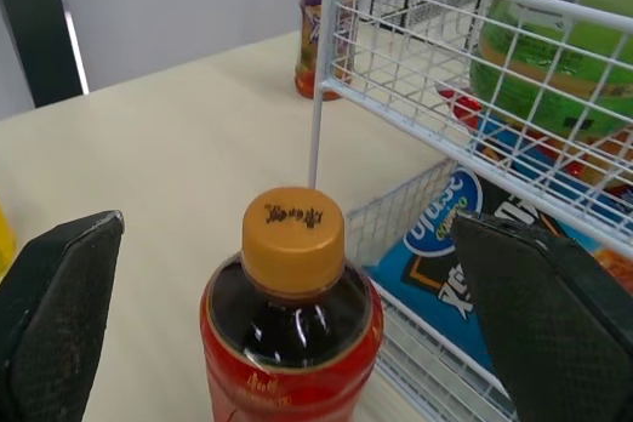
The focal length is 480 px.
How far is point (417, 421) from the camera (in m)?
0.247
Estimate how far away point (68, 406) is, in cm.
7.1
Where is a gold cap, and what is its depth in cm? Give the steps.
Position in the image: (291, 224)
Edge pixels: (292, 187), (292, 296)
Size in the image = 296 - 187 = 109 px
Real size: about 3.3 cm
Depth = focal length * real size / size in the image = 480 * 3.3 / 109 = 14.5 cm
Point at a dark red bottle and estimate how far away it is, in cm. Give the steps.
Position in the image: (289, 313)
Edge pixels: (201, 329), (382, 329)
Size in the image = 382 - 201 = 181 px
Real size: about 5.9 cm
Depth = focal length * real size / size in the image = 480 * 5.9 / 181 = 15.6 cm
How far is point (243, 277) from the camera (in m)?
0.158
